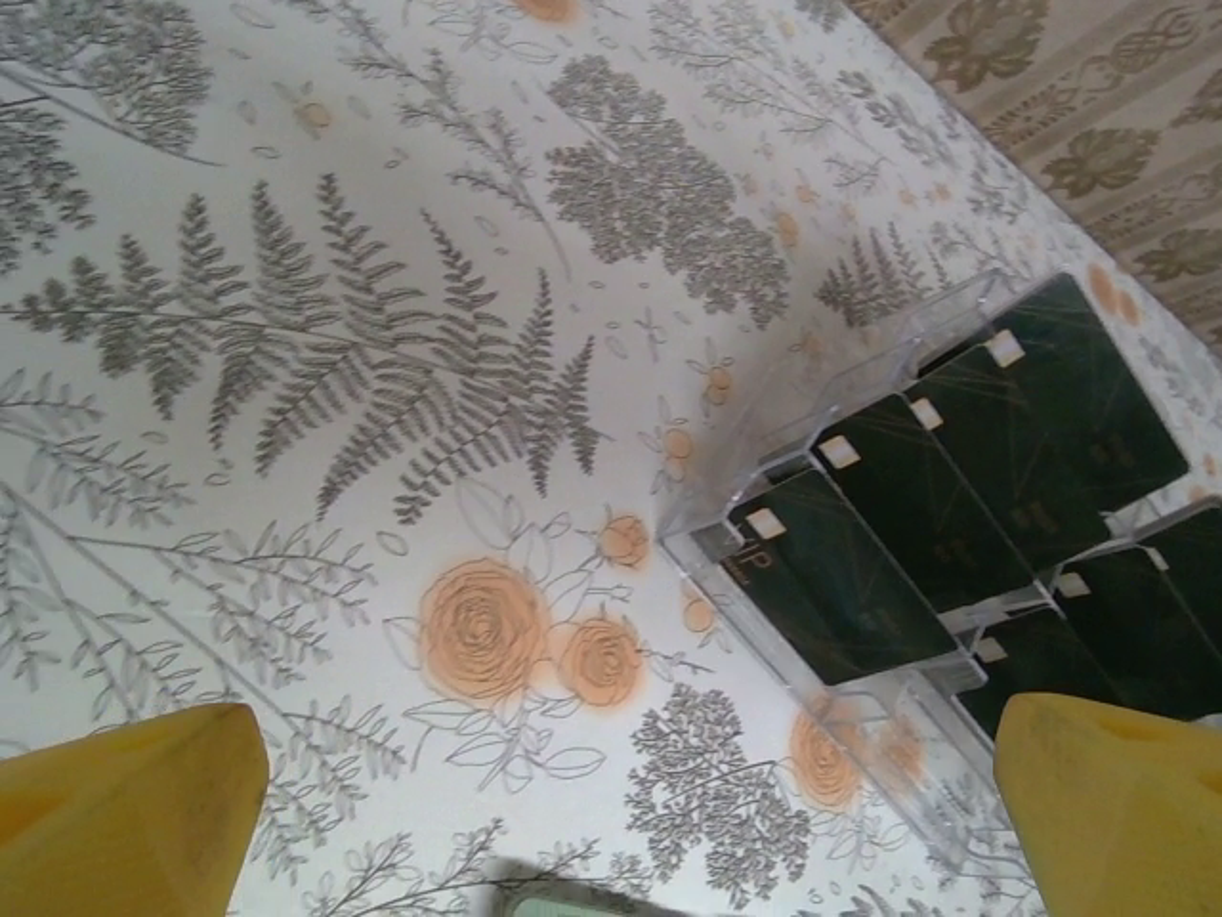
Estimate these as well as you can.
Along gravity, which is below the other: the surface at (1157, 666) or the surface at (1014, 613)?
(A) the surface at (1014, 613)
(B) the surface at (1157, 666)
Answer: A
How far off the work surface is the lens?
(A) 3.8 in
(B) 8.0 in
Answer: B
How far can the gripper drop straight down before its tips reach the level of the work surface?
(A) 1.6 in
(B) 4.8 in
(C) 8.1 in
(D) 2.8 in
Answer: B
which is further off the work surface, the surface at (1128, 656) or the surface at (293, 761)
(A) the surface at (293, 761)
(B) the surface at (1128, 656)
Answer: B
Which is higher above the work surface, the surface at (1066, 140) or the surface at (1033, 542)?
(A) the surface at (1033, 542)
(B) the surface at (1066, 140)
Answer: A
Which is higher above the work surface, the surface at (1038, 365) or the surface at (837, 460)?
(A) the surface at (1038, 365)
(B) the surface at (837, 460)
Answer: A
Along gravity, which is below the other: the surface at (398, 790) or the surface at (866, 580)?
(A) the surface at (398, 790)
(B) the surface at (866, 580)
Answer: A
